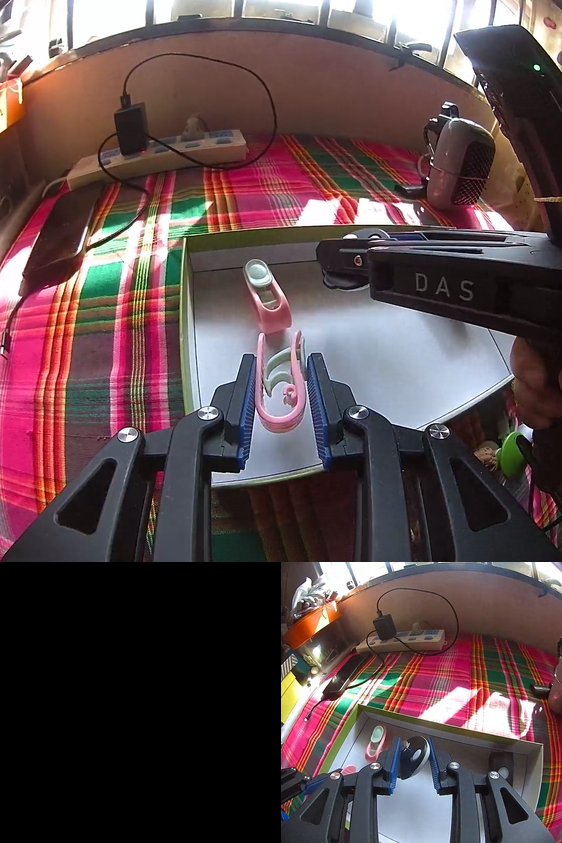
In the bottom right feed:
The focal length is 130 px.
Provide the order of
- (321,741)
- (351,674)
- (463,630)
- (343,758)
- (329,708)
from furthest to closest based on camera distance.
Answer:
(463,630), (351,674), (329,708), (321,741), (343,758)

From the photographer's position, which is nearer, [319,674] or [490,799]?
[490,799]

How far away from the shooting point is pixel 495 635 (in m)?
0.31

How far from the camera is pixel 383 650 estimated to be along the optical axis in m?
0.33

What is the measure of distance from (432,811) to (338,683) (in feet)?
0.99

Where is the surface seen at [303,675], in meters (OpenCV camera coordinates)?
(-0.482, -0.117, 0.379)

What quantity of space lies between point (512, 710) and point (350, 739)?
241 mm

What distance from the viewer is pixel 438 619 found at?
13.21 inches

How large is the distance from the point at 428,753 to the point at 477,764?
2.88 inches

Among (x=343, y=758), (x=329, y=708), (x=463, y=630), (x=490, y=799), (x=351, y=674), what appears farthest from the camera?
(x=463, y=630)

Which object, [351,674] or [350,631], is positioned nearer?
[351,674]

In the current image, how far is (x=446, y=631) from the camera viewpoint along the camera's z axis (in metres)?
0.35

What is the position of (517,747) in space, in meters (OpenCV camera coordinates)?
(0.108, 0.048, 0.114)

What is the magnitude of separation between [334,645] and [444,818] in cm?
57.2

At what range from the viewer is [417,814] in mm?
106

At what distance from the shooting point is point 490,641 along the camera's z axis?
29.5cm

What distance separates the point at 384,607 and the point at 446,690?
351 millimetres

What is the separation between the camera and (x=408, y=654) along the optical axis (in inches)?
11.77

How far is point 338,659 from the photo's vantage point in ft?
1.33

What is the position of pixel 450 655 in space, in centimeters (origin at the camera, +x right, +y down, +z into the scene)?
(6.3, -10.0, 27.1)

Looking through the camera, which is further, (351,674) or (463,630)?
(463,630)

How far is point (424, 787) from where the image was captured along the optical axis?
12.6cm

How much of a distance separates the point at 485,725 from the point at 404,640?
0.856 feet
